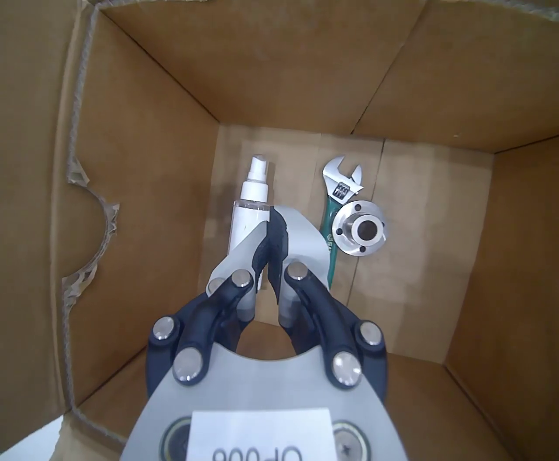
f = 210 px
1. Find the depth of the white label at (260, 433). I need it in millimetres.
46 mm.
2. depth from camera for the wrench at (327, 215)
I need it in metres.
0.223 m.
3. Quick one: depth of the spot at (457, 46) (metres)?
0.084 m.
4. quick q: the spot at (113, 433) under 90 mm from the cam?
No.
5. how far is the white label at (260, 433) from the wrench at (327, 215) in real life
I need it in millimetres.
195 mm.
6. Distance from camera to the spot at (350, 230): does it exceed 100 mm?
Yes.
